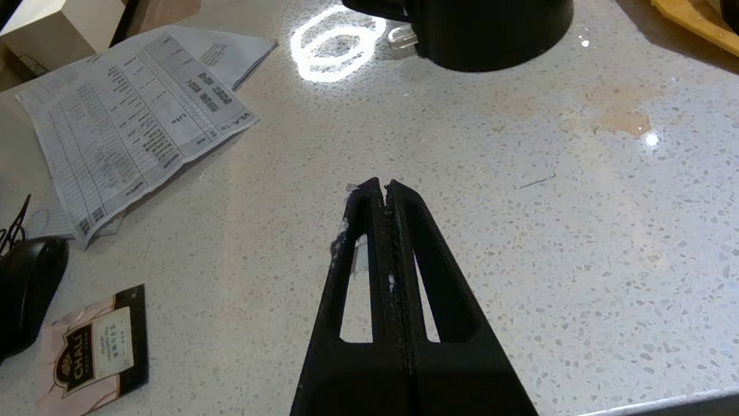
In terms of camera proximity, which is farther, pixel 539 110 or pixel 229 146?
pixel 229 146

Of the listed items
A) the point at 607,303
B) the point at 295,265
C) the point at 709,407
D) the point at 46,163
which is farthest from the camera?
the point at 46,163

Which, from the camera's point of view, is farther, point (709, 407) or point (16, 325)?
point (16, 325)

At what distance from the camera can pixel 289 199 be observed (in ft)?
1.250

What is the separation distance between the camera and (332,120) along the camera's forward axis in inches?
16.72

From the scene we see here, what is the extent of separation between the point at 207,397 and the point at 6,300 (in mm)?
209

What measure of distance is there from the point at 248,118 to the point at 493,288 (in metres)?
0.291

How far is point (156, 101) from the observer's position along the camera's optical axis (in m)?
0.509

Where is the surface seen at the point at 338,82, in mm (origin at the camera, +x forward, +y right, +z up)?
(455, -31, 122)

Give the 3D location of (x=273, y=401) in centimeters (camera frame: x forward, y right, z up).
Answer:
(28.8, -6.1, -12.2)

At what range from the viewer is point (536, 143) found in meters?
0.350

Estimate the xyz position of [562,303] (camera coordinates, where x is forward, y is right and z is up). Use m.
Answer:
(0.278, 0.112, -0.056)

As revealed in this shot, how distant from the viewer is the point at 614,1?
0.415 m

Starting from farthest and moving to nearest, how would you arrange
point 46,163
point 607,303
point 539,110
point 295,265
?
point 46,163, point 539,110, point 295,265, point 607,303

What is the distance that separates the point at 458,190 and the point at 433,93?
0.361 feet

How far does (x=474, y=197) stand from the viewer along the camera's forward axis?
336mm

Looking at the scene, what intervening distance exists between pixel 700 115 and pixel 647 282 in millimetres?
134

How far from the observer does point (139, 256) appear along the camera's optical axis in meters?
0.392

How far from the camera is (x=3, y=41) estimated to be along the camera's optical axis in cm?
198.7

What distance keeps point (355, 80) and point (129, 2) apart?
2884mm

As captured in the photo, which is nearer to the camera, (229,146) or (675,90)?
(675,90)

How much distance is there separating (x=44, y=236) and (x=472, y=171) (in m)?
0.407

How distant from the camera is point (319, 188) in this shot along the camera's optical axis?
0.380 meters
